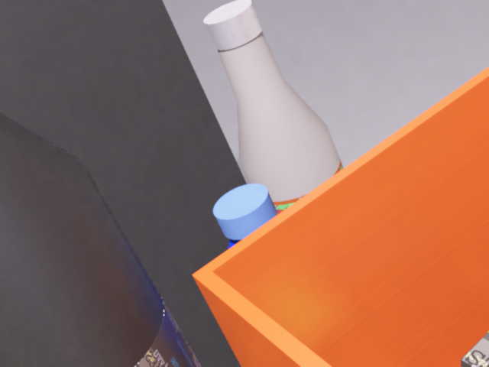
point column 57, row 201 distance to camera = 309mm
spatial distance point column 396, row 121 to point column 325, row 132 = 2066mm
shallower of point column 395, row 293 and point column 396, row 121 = Point column 395, row 293
